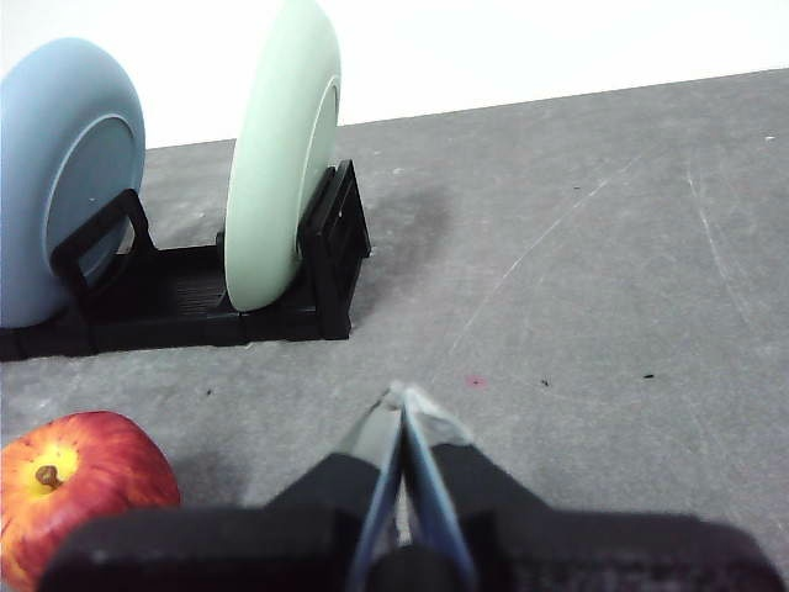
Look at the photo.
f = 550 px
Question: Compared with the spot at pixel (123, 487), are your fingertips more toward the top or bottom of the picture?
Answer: Top

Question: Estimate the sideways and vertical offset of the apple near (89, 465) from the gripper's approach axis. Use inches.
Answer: 4.7 inches to the left, 2.5 inches down

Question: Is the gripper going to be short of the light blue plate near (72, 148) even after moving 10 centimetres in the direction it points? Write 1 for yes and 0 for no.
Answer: 1

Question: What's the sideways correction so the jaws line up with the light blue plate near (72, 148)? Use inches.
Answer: 7.8 inches to the left

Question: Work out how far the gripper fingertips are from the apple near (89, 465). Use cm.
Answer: Approx. 14.8 centimetres

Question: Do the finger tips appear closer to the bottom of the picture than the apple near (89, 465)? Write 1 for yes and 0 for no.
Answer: 0

